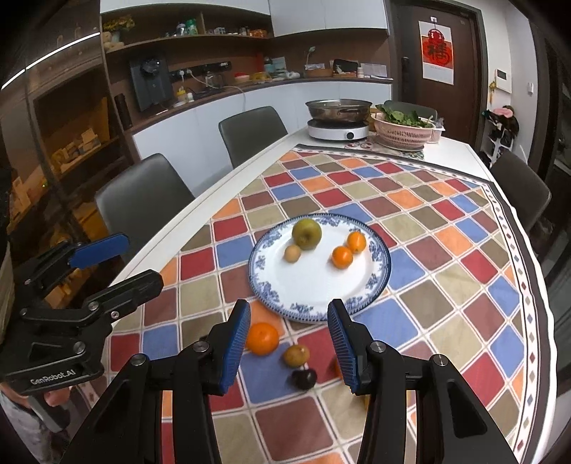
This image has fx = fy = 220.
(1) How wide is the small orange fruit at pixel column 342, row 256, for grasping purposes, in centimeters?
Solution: 3.2 centimeters wide.
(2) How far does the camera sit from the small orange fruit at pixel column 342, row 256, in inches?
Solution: I'd estimate 12.2 inches.
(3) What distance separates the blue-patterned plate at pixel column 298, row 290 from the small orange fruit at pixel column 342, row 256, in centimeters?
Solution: Best guess: 7.9 centimeters.
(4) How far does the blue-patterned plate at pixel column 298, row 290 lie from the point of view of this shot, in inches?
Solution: I'd estimate 12.0 inches.
